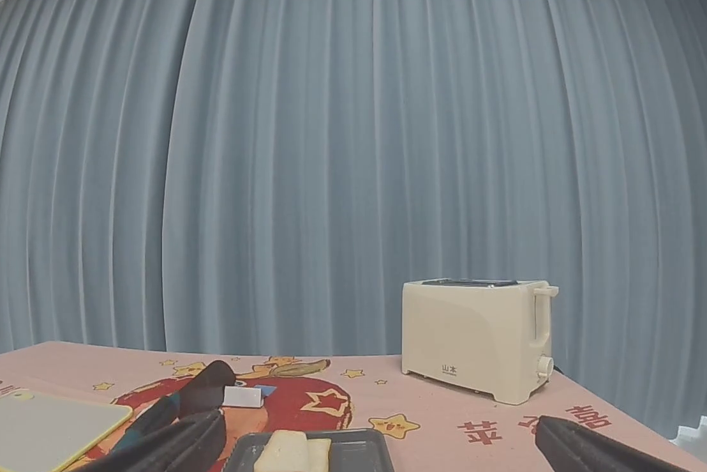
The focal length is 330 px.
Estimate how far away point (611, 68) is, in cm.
116.2
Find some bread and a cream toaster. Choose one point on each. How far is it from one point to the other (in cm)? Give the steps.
Bread: pixel (291, 462), depth: about 25.9 cm
Cream toaster: pixel (479, 336), depth: about 44.0 cm
Offset in the image plane: about 22.5 cm
Depth offset = 44.0 - 25.9 = 18.1 cm
Straight-line distance = sqrt(offset in the image plane^2 + depth offset^2) = sqrt(22.5^2 + 18.1^2) = 28.9 cm
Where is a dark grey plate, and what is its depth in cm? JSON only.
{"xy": [360, 466], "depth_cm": 28.6}
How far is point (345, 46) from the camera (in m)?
1.152
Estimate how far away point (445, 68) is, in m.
1.143
